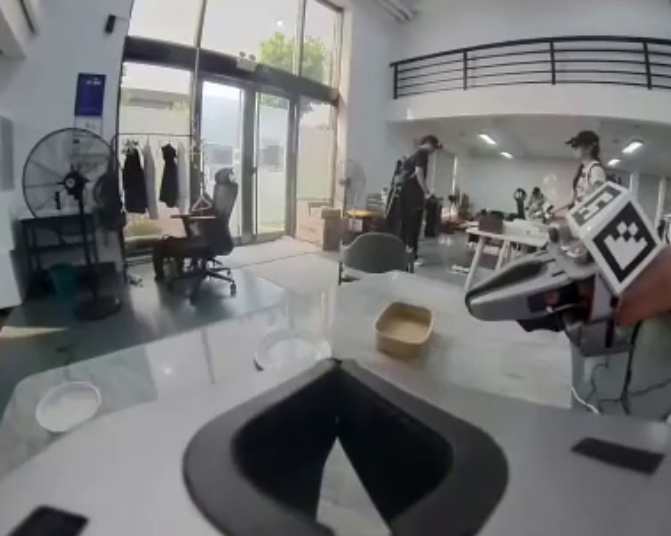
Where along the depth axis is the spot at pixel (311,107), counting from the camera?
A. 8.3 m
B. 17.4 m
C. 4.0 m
C
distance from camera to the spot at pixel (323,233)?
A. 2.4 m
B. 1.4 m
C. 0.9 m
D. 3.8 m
D
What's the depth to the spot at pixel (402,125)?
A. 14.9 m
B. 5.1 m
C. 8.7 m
B
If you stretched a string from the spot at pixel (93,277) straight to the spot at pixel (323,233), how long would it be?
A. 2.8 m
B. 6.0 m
A
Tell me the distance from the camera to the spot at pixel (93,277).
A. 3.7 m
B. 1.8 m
B
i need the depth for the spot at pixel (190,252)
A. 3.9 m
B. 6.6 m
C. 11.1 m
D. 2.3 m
D
